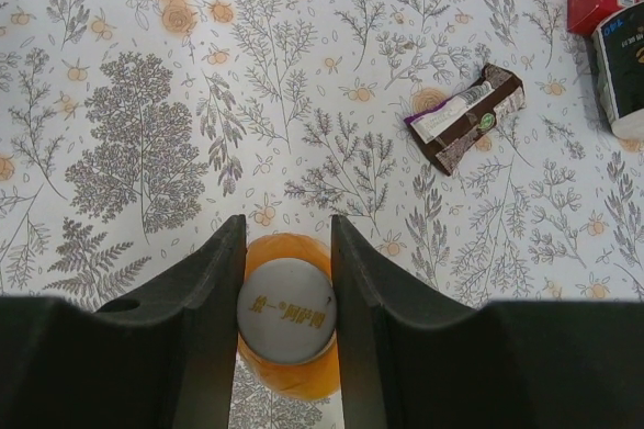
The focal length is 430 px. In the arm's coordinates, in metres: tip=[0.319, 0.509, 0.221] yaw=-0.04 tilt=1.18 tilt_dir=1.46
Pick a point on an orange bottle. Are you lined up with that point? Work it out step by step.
Orange bottle: at (295, 383)
Where the gripper would land if lowered vertically: (249, 268)
Error right in the image ≈ 0.002 m
Error up in the image ≈ -0.049 m
Image right, in the arm's axes = (cos(yaw), sin(yaw)) = (cos(-0.04), sin(-0.04)) = (0.999, -0.040)
Image up, in the arm's axes = (-sin(yaw), cos(yaw)) = (0.040, 0.999)
Move = error right × image right + error up × image up = 0.002 × (0.999, -0.040) + (-0.049) × (0.040, 0.999) = (0.000, -0.049) m
Goal = tip + move = (0.319, 0.509) + (0.000, -0.049) = (0.319, 0.460) m
Length of the move = √(0.000² + (-0.049)²) = 0.049 m
Lined up (within 0.02 m)? 0.049 ≥ 0.02, so no
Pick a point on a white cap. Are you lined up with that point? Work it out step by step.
White cap: at (284, 312)
Where the gripper would land if lowered vertically: (249, 268)
Error right in the image ≈ -0.005 m, ignoring height (the point only appears right of the landing spot because of the viewpoint)
Error up in the image ≈ -0.027 m
Image right, in the arm's axes = (cos(yaw), sin(yaw)) = (cos(-0.04), sin(-0.04)) = (0.999, -0.040)
Image up, in the arm's axes = (-sin(yaw), cos(yaw)) = (0.040, 0.999)
Move = error right × image right + error up × image up = -0.005 × (0.999, -0.040) + (-0.027) × (0.040, 0.999) = (-0.006, -0.027) m
Goal = tip + move = (0.319, 0.509) + (-0.006, -0.027) = (0.313, 0.482) m
Length of the move = √((-0.006)² + (-0.027)²) = 0.028 m
Lined up (within 0.02 m)? 0.028 ≥ 0.02, so no
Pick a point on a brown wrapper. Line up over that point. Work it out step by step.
Brown wrapper: at (463, 117)
Where the gripper would land if lowered vertically: (249, 268)
Error right in the image ≈ 0.179 m
Error up in the image ≈ 0.128 m
Image right, in the arm's axes = (cos(yaw), sin(yaw)) = (cos(-0.04), sin(-0.04)) = (0.999, -0.040)
Image up, in the arm's axes = (-sin(yaw), cos(yaw)) = (0.040, 0.999)
Move = error right × image right + error up × image up = 0.179 × (0.999, -0.040) + 0.128 × (0.040, 0.999) = (0.184, 0.121) m
Goal = tip + move = (0.319, 0.509) + (0.184, 0.121) = (0.503, 0.630) m
Length of the move = √(0.184² + 0.121²) = 0.220 m
Lined up before moving (within 0.02 m)? 0.220 ≥ 0.02, so no
